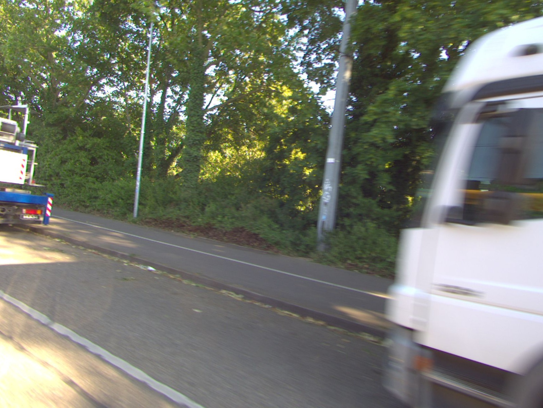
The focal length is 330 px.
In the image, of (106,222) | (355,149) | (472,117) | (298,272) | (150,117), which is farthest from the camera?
(150,117)

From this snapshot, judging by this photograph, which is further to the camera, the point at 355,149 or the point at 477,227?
the point at 355,149

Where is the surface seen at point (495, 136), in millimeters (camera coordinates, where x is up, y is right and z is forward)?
(458, 1586, 2297)

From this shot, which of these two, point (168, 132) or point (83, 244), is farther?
point (168, 132)

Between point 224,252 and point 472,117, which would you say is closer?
point 472,117

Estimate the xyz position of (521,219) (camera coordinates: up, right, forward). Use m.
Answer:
(-0.08, 1.43, 1.85)

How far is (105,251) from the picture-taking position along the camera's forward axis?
821cm

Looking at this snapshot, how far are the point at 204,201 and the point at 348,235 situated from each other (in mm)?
5663

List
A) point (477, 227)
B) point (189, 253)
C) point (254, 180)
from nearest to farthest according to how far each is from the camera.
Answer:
point (477, 227)
point (189, 253)
point (254, 180)

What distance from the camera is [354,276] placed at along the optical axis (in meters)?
7.82

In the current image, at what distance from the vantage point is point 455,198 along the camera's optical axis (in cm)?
214

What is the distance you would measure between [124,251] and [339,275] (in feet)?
17.0

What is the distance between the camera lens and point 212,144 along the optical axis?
18723mm

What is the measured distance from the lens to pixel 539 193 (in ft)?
6.16

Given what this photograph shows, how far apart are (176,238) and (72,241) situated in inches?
113

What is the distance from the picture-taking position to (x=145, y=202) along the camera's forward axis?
1417 centimetres

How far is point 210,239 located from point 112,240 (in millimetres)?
2954

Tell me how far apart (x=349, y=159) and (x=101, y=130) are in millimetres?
18315

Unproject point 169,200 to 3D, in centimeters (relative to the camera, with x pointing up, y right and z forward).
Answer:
(12, -440, 1479)

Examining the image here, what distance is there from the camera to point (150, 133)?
1877 centimetres

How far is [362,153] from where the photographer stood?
9.65m

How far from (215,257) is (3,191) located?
6348 millimetres

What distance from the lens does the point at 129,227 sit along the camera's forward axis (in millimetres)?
12526
